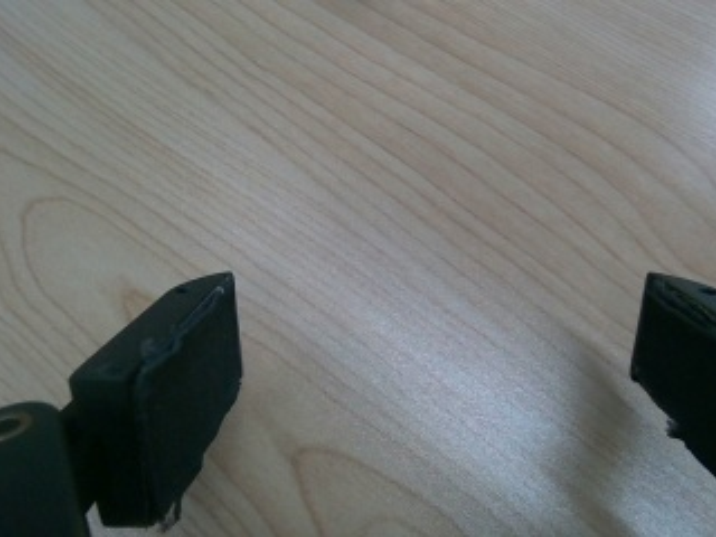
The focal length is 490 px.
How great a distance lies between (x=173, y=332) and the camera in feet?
0.229

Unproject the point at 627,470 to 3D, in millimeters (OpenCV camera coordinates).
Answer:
(56, 42, 97)

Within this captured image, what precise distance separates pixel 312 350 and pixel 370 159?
0.057 metres

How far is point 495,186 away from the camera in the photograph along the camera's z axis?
0.132 m

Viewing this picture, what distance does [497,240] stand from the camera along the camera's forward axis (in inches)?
4.88

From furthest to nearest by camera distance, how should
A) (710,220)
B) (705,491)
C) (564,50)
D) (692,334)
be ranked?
(564,50) > (710,220) > (705,491) > (692,334)

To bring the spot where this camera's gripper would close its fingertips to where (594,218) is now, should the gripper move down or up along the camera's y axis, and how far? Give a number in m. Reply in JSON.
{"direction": "up", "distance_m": 0.020}

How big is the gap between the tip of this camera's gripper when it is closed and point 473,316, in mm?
12

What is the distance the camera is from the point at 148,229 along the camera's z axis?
13.1cm

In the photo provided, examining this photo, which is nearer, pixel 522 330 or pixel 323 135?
pixel 522 330

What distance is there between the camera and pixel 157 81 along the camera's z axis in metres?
0.158

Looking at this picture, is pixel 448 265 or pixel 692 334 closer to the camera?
pixel 692 334

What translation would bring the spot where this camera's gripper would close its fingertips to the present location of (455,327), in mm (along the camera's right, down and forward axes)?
(6, 8, 2)

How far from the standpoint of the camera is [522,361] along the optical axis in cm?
10.9

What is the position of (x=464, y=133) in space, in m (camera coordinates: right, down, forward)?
(0.031, -0.040, 0.141)

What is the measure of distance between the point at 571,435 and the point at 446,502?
3.0 cm

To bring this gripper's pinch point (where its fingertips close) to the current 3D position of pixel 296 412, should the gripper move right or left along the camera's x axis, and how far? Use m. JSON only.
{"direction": "left", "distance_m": 0.030}

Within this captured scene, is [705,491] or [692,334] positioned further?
[705,491]

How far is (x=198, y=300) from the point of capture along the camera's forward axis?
0.258 feet

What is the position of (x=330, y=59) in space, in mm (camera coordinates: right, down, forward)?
(-9, -68, 159)

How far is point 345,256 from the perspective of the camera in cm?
12.4

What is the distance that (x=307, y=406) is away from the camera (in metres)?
0.108

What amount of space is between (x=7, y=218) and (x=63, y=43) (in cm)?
7.0

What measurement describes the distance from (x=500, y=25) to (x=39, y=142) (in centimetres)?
15.0

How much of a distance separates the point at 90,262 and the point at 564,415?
120 mm

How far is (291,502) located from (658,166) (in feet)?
0.424

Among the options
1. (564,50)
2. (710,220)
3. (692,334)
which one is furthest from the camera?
(564,50)
